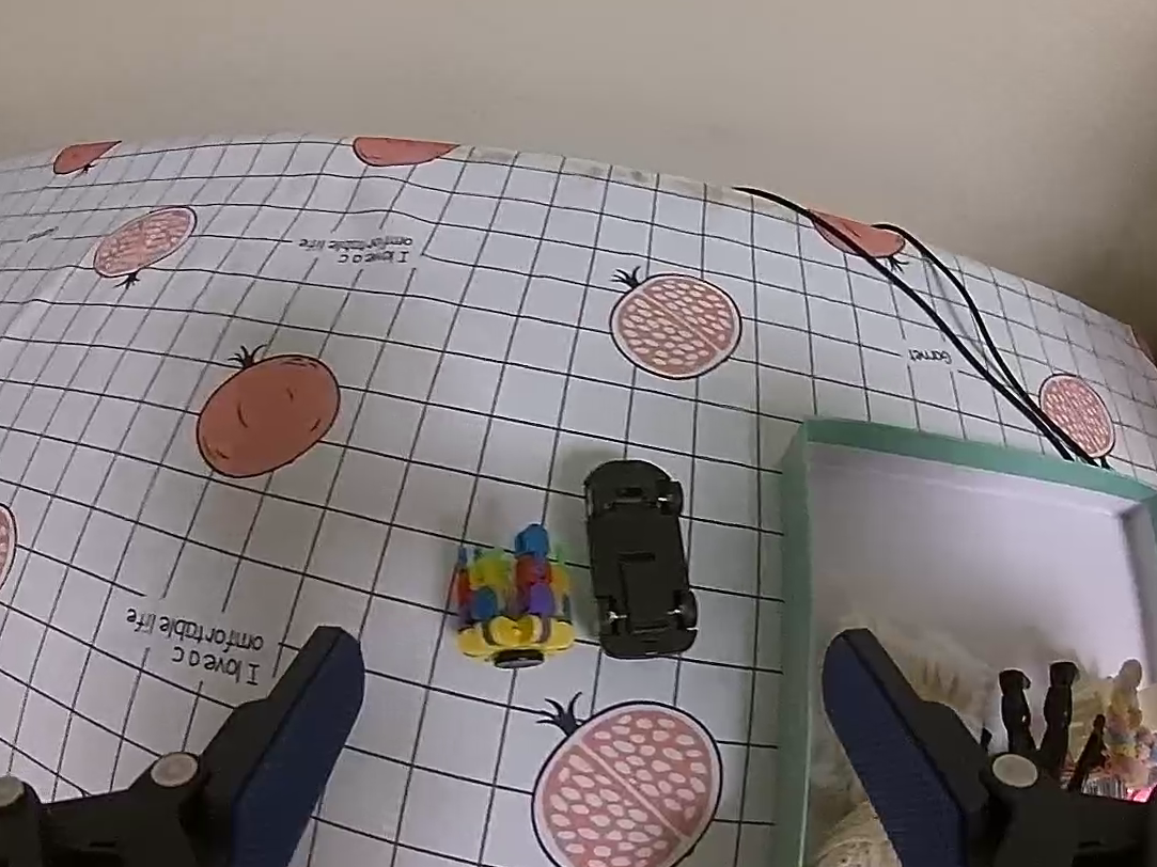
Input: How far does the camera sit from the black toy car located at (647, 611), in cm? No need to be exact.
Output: 21 cm.
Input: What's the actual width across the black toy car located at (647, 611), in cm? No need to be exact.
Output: 3 cm.
